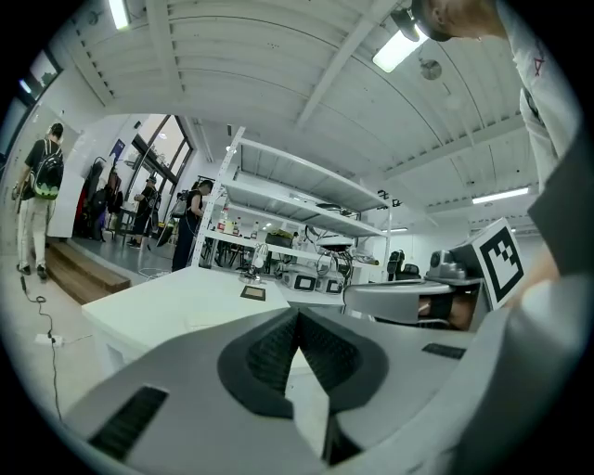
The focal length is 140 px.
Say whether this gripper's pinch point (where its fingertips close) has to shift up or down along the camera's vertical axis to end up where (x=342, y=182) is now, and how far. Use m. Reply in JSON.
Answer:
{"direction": "up", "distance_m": 0.604}

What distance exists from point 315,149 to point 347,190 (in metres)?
0.932

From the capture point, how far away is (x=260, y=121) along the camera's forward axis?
1.636 m

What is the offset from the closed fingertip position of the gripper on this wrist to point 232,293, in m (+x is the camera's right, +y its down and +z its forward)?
(-0.292, 0.215, 0.470)

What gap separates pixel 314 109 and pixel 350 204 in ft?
4.719

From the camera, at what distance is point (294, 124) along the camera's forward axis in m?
1.773

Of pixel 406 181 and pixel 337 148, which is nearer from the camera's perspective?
pixel 337 148

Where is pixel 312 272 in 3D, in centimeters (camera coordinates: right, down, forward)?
(18.0, 38.0, 138.6)

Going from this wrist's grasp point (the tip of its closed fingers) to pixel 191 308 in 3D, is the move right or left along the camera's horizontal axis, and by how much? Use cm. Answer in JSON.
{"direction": "left", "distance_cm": 32.6}

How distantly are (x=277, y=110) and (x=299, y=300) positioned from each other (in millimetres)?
2368

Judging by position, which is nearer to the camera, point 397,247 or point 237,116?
point 237,116

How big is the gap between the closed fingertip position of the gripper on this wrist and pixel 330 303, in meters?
1.256

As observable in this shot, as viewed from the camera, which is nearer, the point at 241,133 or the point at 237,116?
the point at 241,133

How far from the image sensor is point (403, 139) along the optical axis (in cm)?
154.0

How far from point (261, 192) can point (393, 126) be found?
6.719ft

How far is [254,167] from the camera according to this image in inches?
58.39

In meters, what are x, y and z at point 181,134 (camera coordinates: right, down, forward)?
(-4.429, -3.967, 3.833)

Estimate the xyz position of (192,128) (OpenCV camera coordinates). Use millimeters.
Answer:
(-3898, -4086, 3836)

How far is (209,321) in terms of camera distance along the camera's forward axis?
313 mm

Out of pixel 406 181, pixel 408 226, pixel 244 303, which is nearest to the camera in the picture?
pixel 244 303

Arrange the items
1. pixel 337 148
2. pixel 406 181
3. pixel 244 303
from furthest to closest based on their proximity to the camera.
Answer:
1. pixel 406 181
2. pixel 337 148
3. pixel 244 303

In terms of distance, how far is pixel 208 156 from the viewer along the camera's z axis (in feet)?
19.004

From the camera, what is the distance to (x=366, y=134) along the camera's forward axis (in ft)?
5.607

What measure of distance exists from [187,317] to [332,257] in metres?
1.141

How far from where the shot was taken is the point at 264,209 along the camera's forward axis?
1.603 m

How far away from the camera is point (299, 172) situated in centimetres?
144.0

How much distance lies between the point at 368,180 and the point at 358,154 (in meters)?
0.506
